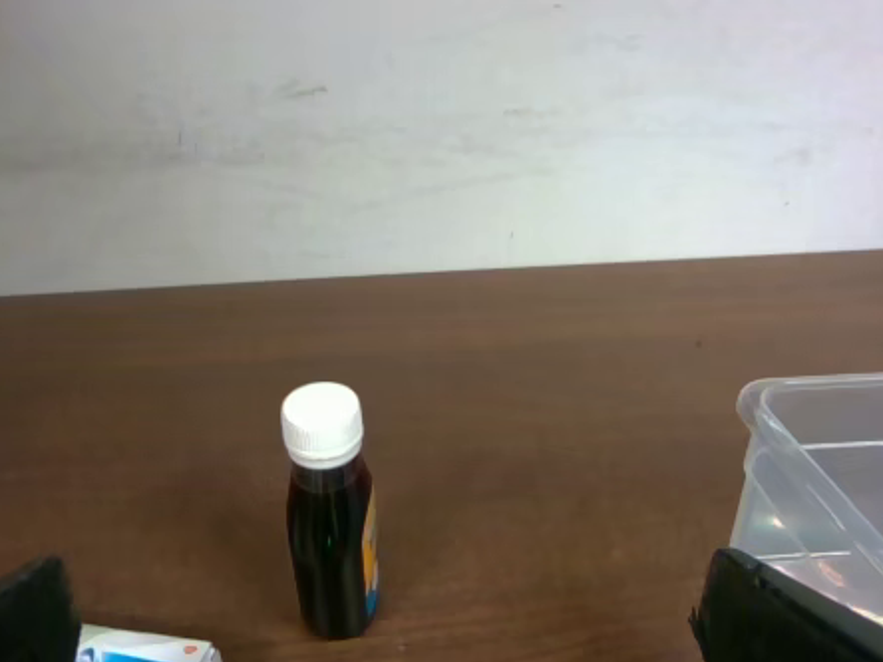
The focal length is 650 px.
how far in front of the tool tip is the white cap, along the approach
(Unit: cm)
13.1
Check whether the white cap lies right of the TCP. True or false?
False
